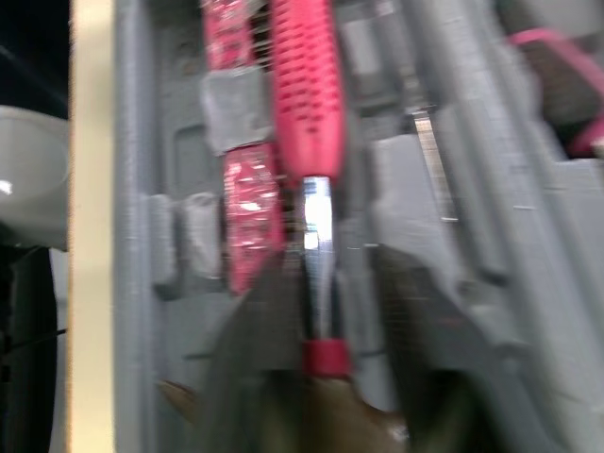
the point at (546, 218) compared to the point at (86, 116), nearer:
point at (546, 218)
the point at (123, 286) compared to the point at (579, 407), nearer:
point at (579, 407)
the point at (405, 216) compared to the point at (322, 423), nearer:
point at (322, 423)
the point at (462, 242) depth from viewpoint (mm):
107
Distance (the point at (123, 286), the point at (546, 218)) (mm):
123
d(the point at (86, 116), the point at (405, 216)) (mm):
140
